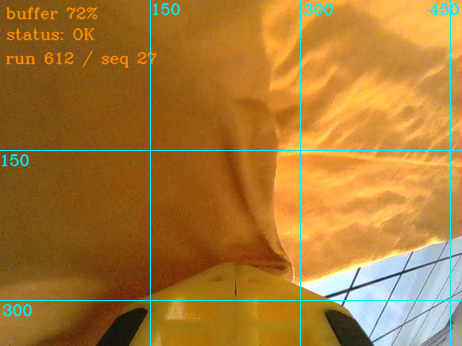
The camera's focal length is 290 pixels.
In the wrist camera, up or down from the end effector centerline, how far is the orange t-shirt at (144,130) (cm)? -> up by 4.8cm
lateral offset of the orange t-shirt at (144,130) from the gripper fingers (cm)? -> left by 2.6cm
